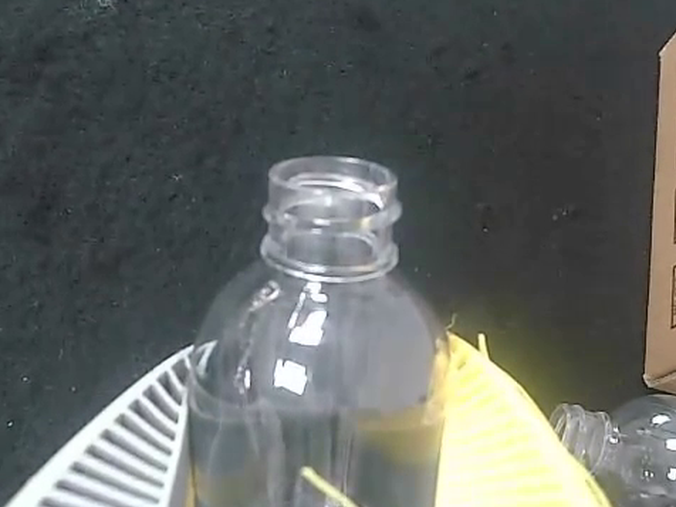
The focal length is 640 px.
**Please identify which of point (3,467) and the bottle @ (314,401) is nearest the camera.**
the bottle @ (314,401)

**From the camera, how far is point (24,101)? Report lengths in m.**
0.227 metres

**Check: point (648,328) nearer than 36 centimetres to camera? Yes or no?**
yes

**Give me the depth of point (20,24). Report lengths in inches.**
9.5 inches

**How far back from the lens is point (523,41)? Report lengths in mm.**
272 millimetres

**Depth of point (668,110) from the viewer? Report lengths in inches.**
10.0 inches

